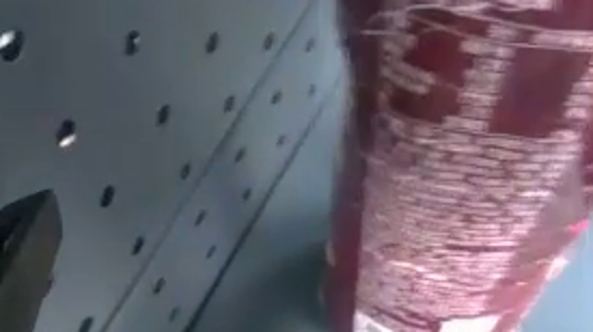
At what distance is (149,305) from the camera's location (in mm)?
201

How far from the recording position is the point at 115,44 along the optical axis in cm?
14.6

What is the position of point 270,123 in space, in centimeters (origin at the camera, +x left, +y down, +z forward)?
(0.8, -1.4, 23.8)

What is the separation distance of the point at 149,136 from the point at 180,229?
0.133 feet

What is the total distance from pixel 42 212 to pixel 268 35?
115 millimetres

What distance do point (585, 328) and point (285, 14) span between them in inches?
5.53

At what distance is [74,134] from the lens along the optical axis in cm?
14.4

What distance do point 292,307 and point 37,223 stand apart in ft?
0.451

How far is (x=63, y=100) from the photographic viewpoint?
0.137 metres

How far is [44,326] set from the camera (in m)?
0.155

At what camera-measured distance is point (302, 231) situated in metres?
0.255

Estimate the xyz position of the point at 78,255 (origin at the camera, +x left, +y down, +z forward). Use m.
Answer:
(0.050, 0.020, 0.159)

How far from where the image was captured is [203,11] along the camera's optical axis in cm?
17.6

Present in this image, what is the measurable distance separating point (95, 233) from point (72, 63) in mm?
44

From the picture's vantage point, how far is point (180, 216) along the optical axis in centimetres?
20.0

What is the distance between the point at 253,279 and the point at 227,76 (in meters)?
0.079

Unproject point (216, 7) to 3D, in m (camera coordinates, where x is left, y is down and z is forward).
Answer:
(0.019, -0.039, 0.180)

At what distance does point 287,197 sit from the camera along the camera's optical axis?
26.2 cm
